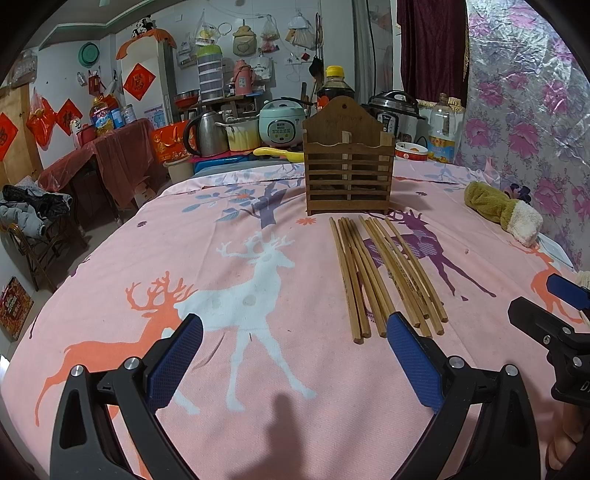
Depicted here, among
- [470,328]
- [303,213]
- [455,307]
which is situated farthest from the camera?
[303,213]

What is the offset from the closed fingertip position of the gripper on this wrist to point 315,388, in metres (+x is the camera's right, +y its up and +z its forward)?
(0.014, -0.063, 0.010)

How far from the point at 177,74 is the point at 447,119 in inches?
101.70

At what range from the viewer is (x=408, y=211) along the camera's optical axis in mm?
360

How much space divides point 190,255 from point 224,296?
10.0cm

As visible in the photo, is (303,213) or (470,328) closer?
(470,328)

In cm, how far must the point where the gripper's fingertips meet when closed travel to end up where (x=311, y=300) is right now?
8.6

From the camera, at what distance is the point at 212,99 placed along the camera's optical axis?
1650 mm

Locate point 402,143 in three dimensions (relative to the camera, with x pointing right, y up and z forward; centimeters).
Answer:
(37.9, 38.6, 68.0)

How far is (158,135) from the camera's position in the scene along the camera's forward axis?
5.084 feet

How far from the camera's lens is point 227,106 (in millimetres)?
1727

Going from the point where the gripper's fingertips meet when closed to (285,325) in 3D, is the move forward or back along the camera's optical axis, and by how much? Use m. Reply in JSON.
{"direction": "forward", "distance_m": 0.059}

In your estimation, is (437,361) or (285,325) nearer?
(437,361)

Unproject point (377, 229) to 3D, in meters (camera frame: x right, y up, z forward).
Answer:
(0.118, 0.032, 0.314)

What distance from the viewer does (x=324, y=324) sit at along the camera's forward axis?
0.189 metres

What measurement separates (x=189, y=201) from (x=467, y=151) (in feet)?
2.955

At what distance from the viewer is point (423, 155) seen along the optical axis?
0.616m

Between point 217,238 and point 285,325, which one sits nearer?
point 285,325

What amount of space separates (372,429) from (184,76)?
2.856 metres

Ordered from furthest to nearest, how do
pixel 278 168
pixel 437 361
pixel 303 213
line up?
pixel 278 168 > pixel 303 213 > pixel 437 361

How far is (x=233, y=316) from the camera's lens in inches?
7.83

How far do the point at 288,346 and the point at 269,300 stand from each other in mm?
57

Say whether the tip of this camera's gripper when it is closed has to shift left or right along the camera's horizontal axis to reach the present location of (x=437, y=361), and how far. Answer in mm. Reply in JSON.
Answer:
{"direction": "right", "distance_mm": 54}

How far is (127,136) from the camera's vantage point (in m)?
1.243

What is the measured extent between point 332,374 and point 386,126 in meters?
0.977

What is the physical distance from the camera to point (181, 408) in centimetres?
12.2

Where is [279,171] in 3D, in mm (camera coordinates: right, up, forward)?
(-44, 208, 564)
